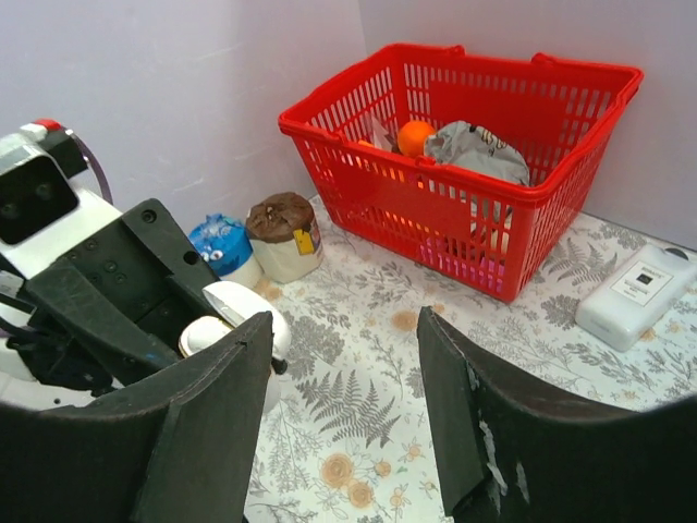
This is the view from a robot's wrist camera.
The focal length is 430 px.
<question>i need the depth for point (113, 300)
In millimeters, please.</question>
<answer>230 millimeters</answer>
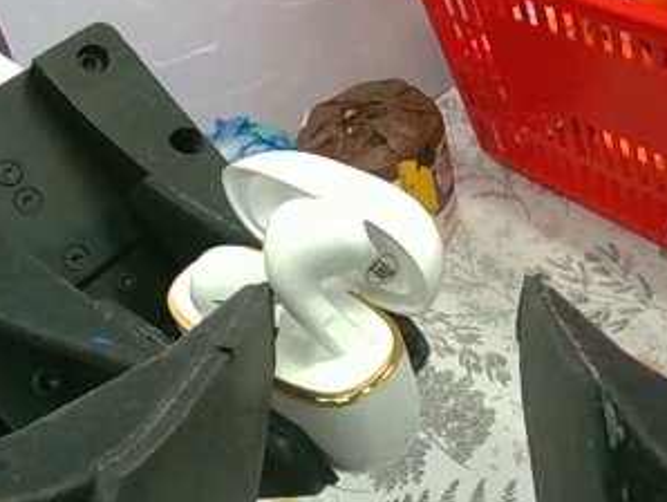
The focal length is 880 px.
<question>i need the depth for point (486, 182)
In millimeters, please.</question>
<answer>775 millimeters</answer>
